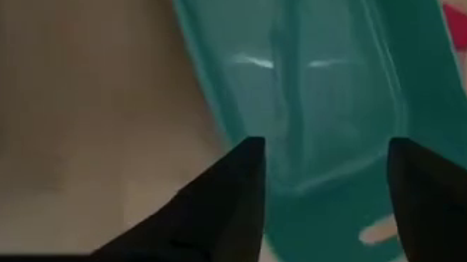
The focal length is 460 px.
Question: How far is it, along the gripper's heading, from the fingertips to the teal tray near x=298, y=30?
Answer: Approx. 27.0 cm.

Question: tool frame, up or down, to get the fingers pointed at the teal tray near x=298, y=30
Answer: Down.

